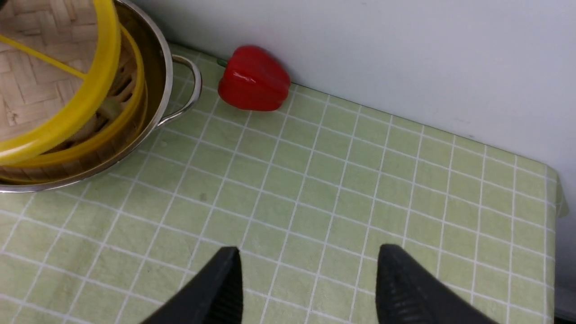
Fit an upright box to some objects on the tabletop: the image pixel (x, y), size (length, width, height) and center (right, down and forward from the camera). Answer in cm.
red bell pepper: [252, 79], [8.1, 6.7, 7.0], [-4.1, -9.9, 53.7] cm

